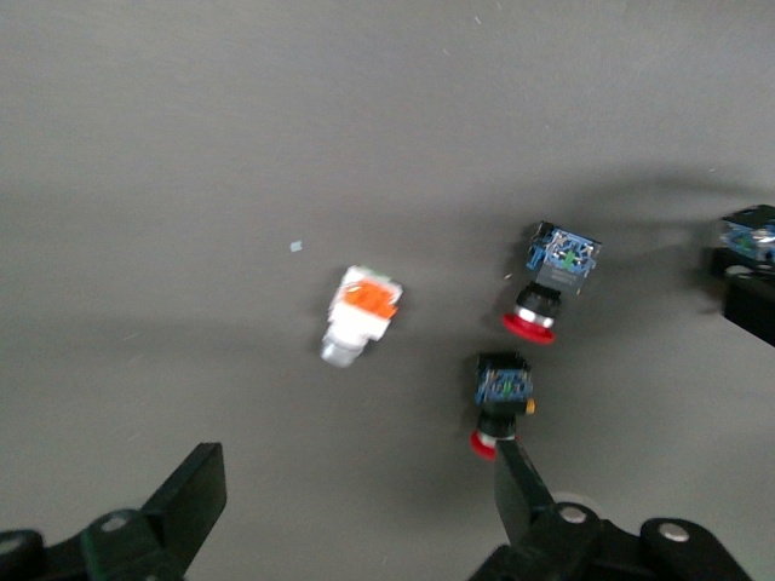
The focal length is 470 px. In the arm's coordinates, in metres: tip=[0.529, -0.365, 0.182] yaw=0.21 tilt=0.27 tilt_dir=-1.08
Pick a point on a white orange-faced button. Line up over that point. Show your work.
White orange-faced button: pixel (361, 312)
Going straight down, the gripper lands at: (356, 313)
Gap right in the image ~ 0.003 m
Gap up in the image ~ 0.000 m
Image right, in the arm's axes = (cos(yaw), sin(yaw)) = (cos(0.21), sin(0.21)) = (0.978, 0.208)
Image up, in the arm's axes = (-sin(yaw), cos(yaw)) = (-0.208, 0.978)
Move = gap right * image right + gap up * image up = 0.003 * (0.978, 0.208) + 0.000 * (-0.208, 0.978) = (0.003, 0.001) m
Goal = tip + move = (0.529, -0.365) + (0.003, 0.001) = (0.532, -0.364) m
Length of the move = sqrt(0.003**2 + 0.001**2) = 0.003 m
Lined up before moving (within 0.02 m)? 0.003 < 0.02, so yes
